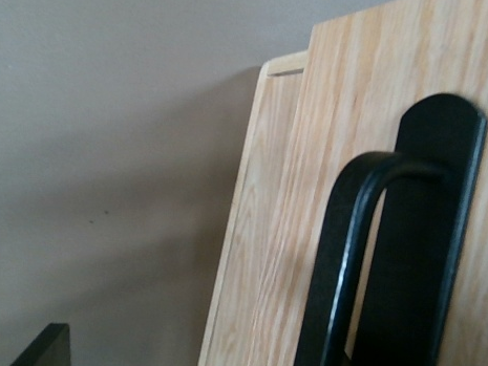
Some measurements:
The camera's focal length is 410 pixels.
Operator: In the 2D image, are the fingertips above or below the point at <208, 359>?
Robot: above
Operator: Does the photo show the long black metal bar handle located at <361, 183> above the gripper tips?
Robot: yes
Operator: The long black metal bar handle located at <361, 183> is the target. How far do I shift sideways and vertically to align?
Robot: 5.2 centimeters right, 6.0 centimeters up
